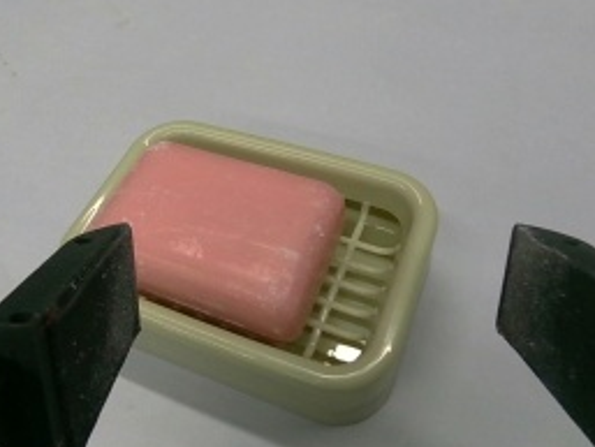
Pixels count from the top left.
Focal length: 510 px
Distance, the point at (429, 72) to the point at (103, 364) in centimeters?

22.9

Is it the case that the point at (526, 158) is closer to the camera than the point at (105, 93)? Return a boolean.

True

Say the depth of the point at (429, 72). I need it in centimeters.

26.1

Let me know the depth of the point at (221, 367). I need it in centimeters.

16.0

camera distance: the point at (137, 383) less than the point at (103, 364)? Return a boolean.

False

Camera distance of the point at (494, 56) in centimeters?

26.5

